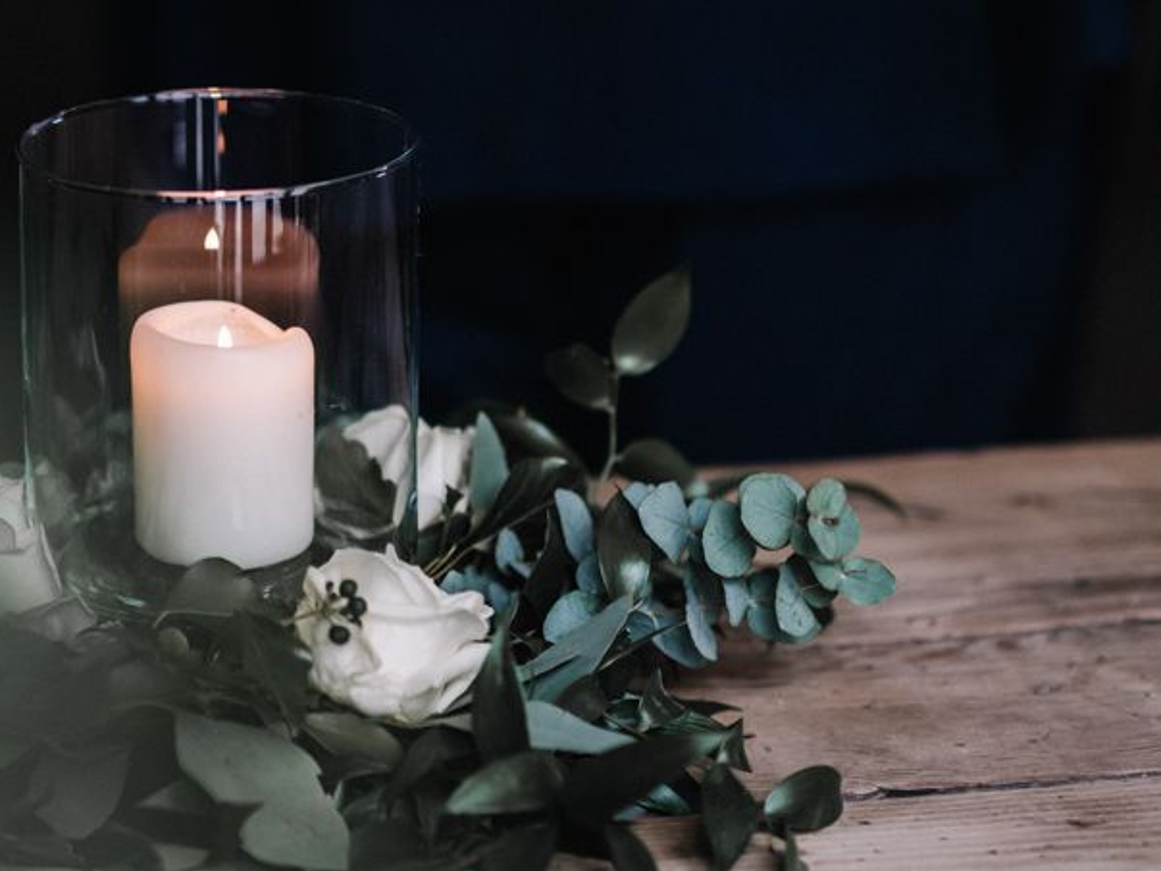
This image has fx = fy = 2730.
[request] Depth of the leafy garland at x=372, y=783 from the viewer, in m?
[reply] The distance from the camera to the leafy garland at x=372, y=783 is 0.998 m.
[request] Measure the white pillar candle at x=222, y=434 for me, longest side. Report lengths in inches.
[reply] The length of the white pillar candle at x=222, y=434 is about 3.9 in.
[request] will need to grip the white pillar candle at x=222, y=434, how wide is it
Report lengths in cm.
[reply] The white pillar candle at x=222, y=434 measures 6.7 cm across.
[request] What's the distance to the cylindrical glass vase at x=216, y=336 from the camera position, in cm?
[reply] Relative to the camera, the cylindrical glass vase at x=216, y=336 sits at a depth of 101.4 cm.
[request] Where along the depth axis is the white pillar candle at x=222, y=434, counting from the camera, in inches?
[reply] Relative to the camera, the white pillar candle at x=222, y=434 sits at a depth of 40.1 in.
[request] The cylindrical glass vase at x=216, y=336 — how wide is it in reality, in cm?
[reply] The cylindrical glass vase at x=216, y=336 measures 14.8 cm across.
